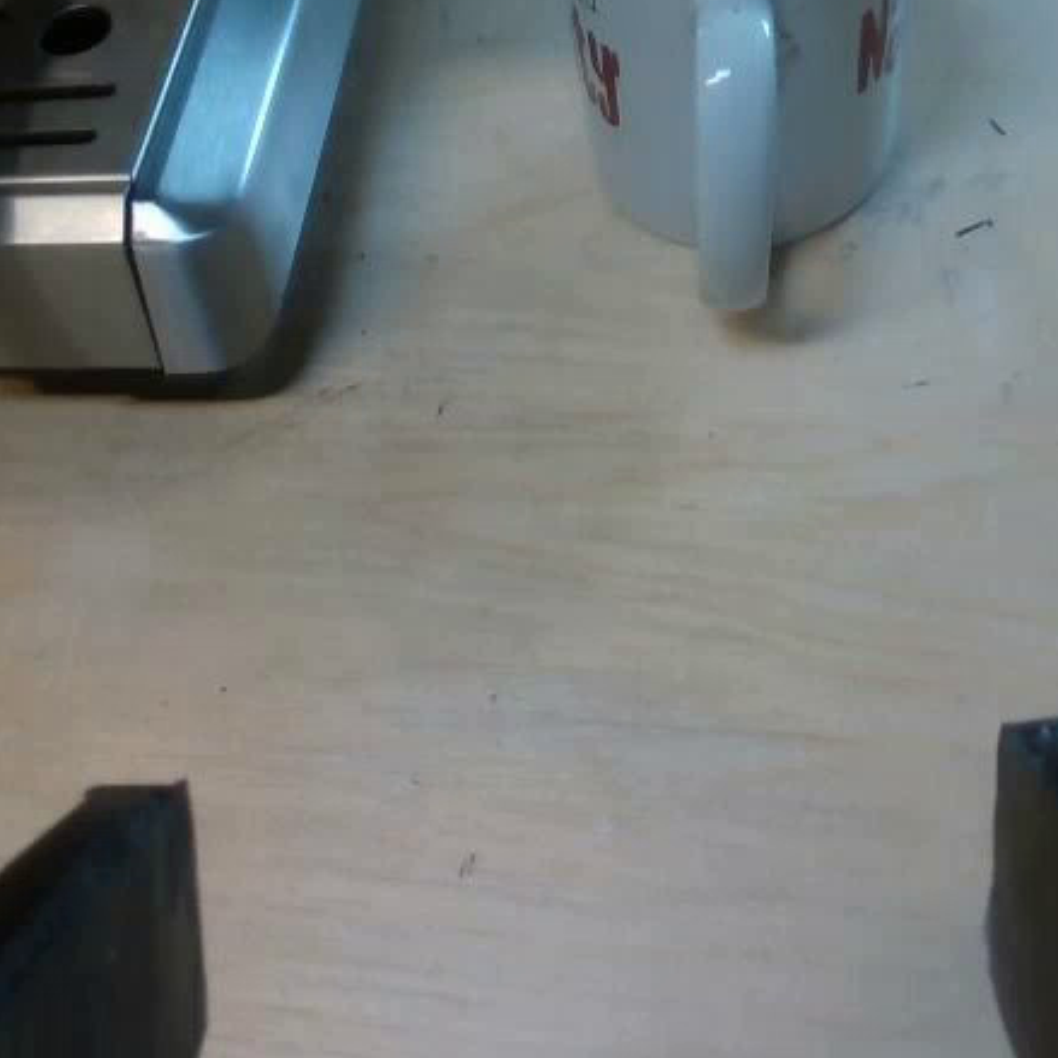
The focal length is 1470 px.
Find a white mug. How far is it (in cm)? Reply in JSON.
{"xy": [741, 80], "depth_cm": 30.2}
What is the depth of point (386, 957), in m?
0.287
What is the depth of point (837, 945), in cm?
27.7
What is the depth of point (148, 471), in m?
0.362
